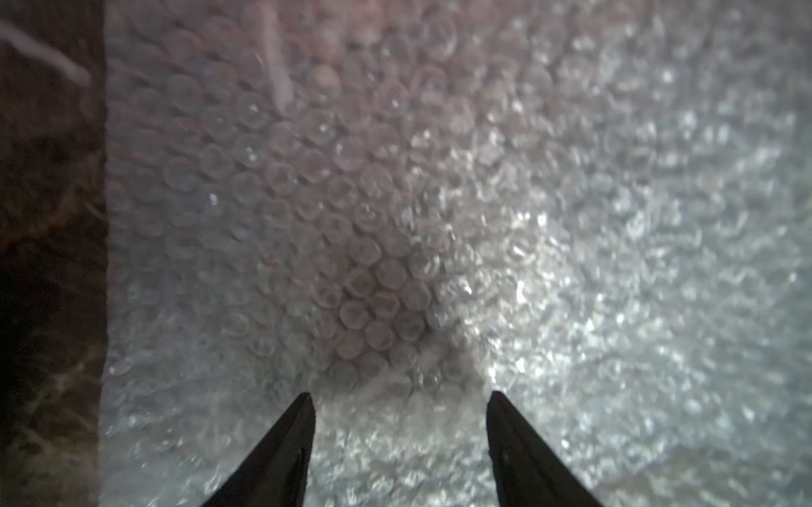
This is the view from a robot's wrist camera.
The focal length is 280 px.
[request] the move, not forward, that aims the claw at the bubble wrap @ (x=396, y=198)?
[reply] Correction is 0.1 centimetres left and 6.0 centimetres up.
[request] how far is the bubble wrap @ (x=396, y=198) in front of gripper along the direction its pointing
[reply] 2.4 centimetres in the pointing direction.
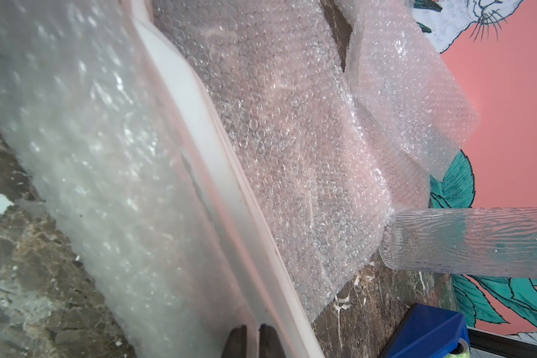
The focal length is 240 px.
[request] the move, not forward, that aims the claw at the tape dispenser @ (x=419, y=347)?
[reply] Correction is 21.8 centimetres right and 20.7 centimetres down.
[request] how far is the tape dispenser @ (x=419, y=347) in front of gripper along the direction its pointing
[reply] 13.9 centimetres in the pointing direction.
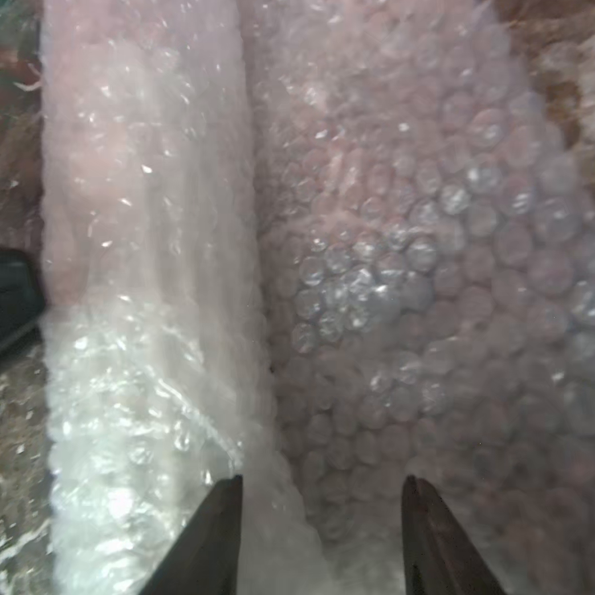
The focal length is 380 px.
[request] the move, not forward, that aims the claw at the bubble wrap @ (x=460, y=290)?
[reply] Correction is 4.1 centimetres right and 3.2 centimetres up.
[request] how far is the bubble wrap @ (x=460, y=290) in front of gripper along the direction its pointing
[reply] 3.9 centimetres in the pointing direction.
